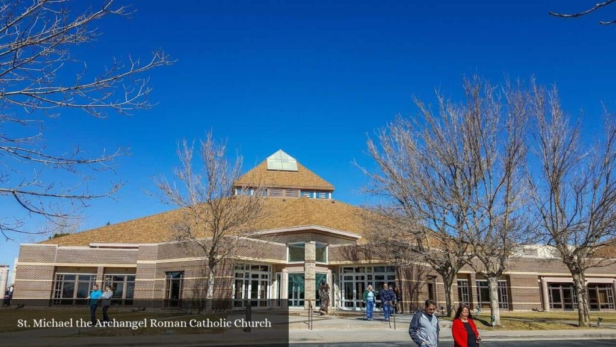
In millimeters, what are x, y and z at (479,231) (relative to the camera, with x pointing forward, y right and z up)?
(20562, 7922, -2678)

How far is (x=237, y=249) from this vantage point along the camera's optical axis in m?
25.3

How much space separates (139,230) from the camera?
119 ft

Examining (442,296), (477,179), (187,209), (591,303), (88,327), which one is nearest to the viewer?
(88,327)

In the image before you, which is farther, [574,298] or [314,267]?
[574,298]

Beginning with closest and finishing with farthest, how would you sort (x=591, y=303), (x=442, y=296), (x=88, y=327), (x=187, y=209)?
(x=88, y=327), (x=187, y=209), (x=442, y=296), (x=591, y=303)

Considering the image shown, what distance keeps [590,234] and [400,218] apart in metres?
9.02

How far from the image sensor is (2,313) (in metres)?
24.9

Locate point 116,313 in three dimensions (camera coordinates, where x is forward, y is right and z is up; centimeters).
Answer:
(2548, -1095, -800)

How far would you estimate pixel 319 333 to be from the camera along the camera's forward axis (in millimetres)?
17188

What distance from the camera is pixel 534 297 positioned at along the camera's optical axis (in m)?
36.5

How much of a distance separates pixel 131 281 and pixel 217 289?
360 inches

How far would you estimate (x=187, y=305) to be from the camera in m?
27.7

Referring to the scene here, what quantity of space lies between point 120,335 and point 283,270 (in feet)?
47.7

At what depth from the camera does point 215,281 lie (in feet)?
89.0

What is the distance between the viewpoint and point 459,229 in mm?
20891

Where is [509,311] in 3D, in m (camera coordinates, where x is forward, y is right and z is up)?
(35.84, 16.18, -11.05)

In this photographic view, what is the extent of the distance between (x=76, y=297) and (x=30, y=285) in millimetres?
2996

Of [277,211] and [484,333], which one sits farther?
[277,211]

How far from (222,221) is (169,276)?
7.79 m

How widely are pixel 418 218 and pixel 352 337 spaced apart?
7.74m

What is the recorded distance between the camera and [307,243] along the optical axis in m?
28.8
